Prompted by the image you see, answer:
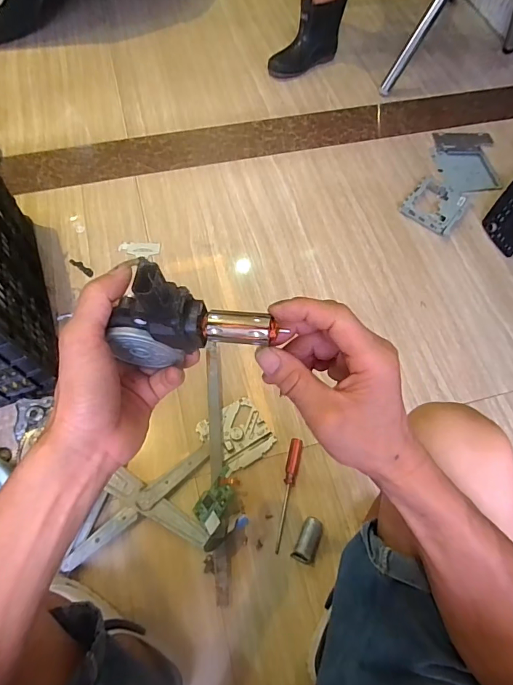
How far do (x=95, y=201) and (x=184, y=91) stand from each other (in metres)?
0.467

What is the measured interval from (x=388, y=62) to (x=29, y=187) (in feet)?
3.781

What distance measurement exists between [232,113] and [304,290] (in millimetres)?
624

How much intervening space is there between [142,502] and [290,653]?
33.8 centimetres

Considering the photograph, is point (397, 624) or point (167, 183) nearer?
point (397, 624)

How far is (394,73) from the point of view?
117.2 centimetres

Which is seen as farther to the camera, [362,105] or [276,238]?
[362,105]

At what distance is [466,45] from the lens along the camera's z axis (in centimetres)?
133.4

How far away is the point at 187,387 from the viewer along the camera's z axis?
0.815 metres

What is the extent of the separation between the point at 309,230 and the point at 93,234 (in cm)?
52.7

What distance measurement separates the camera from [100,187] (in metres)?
1.050

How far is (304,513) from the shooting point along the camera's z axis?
2.402 feet

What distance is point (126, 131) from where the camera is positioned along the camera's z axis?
1.145 metres

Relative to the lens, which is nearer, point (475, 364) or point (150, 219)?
point (475, 364)

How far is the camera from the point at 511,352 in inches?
34.83

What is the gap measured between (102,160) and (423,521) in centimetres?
115.1

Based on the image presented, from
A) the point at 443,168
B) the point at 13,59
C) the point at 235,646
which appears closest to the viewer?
the point at 235,646

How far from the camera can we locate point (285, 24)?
4.539ft

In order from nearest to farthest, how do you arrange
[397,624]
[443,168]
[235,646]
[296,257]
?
[397,624] → [235,646] → [296,257] → [443,168]

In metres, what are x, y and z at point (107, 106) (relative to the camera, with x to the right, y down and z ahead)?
(-0.435, -0.686, 1.182)

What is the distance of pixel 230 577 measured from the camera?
67.8 centimetres

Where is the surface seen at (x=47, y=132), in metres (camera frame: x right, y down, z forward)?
(-0.582, -0.584, 1.131)

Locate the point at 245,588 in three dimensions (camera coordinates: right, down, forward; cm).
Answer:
(-1.8, 41.2, 68.0)
